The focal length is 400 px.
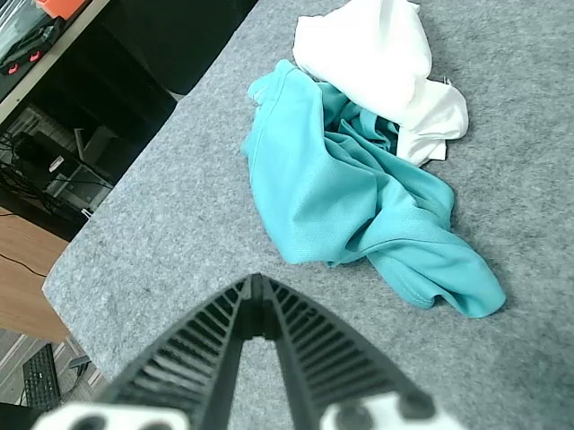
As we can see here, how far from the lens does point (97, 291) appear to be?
1.268ft

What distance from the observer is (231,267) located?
32.8cm

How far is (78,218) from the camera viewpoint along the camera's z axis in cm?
149.3

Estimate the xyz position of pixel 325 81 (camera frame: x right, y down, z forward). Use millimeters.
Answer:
(32, -111, 331)

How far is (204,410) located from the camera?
77 millimetres

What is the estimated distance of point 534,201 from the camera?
0.249 meters

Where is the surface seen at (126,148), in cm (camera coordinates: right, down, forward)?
(-43.6, -18.8, 111.5)

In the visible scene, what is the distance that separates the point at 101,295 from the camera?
1.249 feet

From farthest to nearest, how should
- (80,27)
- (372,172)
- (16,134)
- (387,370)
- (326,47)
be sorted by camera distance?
1. (16,134)
2. (80,27)
3. (326,47)
4. (372,172)
5. (387,370)

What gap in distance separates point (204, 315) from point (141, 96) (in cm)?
101.6

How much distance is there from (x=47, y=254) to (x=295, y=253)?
1.323 metres

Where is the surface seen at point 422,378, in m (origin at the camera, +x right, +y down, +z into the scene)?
(0.076, 0.090, 0.227)

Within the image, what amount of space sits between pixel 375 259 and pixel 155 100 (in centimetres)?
93.1

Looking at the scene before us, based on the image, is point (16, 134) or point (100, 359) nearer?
point (100, 359)

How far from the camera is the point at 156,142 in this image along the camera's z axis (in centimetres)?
47.1

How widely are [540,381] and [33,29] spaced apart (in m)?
1.165

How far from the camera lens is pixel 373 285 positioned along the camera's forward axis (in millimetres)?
267

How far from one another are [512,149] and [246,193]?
0.209m

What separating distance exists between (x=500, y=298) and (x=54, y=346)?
1.663m

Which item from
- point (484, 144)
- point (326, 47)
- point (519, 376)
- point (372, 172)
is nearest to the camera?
point (519, 376)

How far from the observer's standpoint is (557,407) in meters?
0.195

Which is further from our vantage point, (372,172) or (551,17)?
(551,17)

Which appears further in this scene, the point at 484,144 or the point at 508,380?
the point at 484,144
